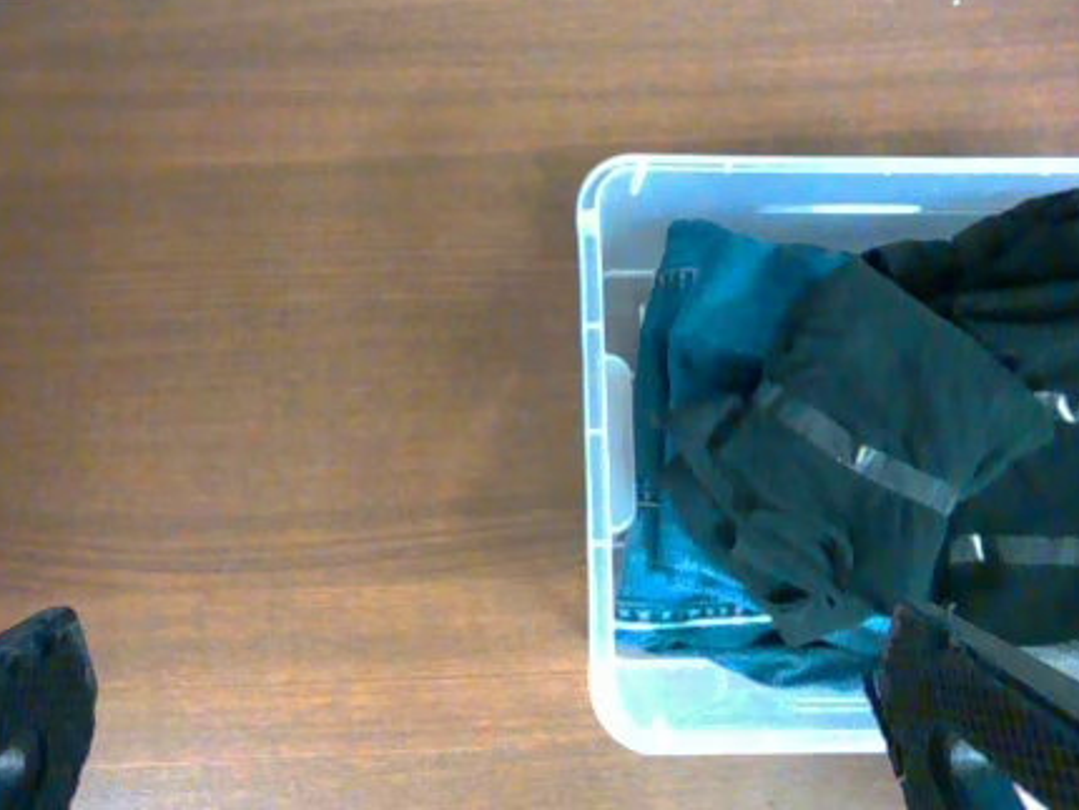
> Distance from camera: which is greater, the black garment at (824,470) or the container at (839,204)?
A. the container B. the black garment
A.
